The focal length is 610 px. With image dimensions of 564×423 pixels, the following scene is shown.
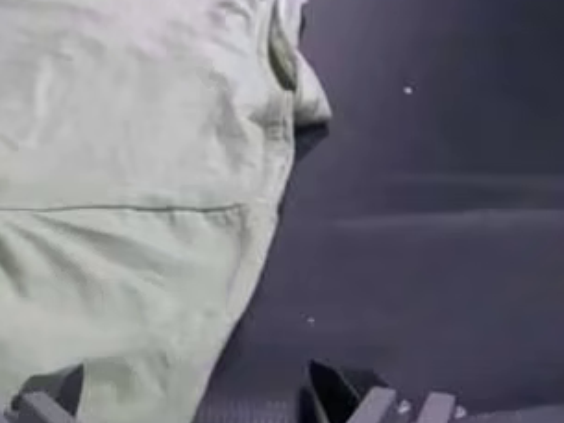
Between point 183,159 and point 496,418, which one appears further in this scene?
point 183,159

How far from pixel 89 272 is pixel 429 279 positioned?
155 millimetres

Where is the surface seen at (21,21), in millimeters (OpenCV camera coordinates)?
(-205, -151, 455)

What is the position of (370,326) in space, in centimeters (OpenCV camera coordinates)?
(3.6, 4.9, 26.7)

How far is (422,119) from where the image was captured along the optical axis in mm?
407

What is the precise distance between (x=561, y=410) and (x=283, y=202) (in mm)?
154

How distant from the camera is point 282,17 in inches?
17.98

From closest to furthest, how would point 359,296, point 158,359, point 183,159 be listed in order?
1. point 158,359
2. point 359,296
3. point 183,159

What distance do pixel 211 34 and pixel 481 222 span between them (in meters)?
0.239

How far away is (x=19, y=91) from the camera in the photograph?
376mm

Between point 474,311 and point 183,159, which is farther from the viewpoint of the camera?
point 183,159

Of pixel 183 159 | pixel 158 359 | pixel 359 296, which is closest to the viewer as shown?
pixel 158 359

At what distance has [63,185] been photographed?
307mm

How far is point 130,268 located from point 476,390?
0.150 meters

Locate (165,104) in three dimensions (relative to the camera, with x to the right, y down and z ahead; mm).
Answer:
(-73, -67, 375)

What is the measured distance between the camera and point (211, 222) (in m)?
0.296

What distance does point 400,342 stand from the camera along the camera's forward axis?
261 millimetres

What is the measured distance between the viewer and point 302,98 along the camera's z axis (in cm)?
38.2

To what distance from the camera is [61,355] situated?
22.9 cm

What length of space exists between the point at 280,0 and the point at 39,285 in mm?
314

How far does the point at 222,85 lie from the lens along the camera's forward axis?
39.1 cm

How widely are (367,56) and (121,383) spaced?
1.080ft

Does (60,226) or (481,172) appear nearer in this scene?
(60,226)
